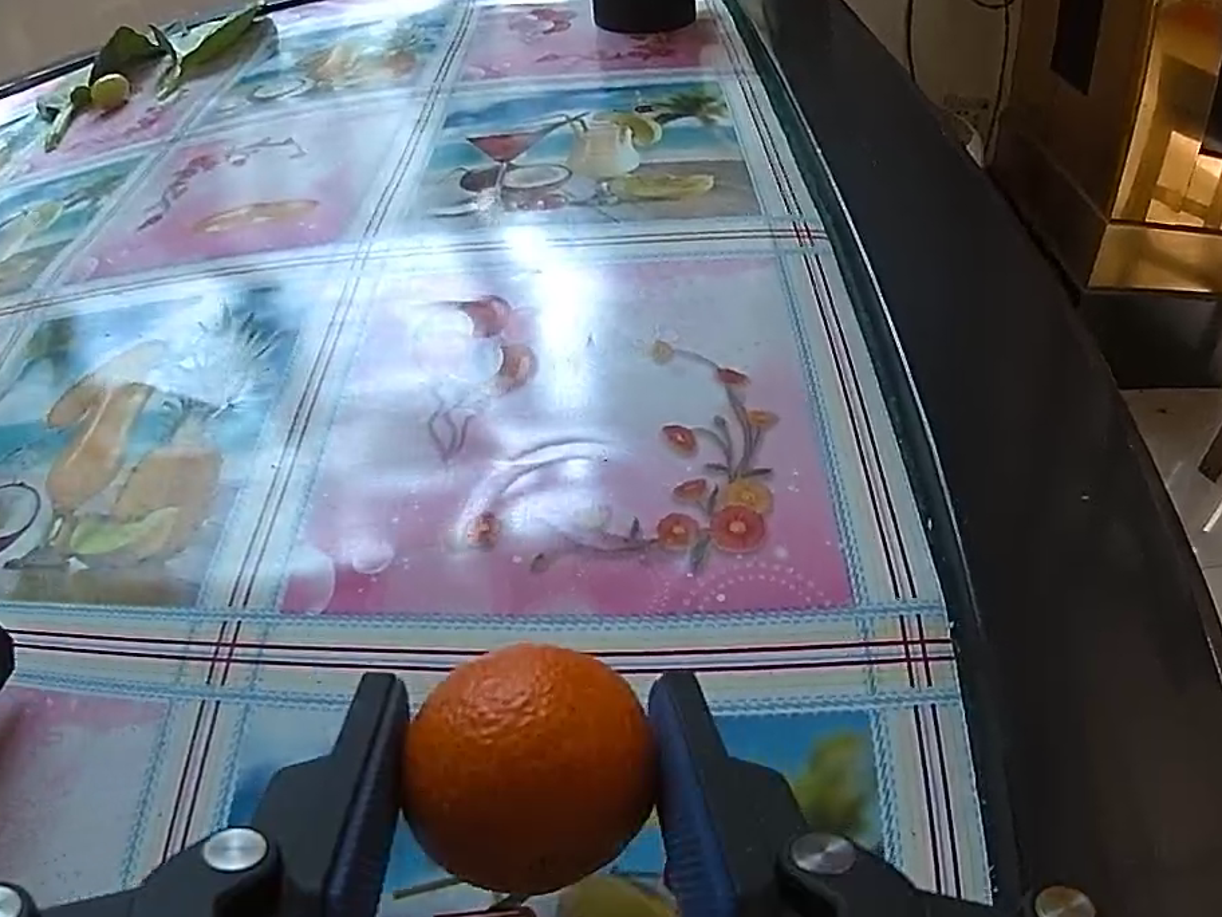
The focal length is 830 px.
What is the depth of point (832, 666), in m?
0.147
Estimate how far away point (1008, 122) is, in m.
1.132
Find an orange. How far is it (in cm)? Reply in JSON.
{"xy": [529, 770], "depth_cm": 9.6}
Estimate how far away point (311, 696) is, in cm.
15.9
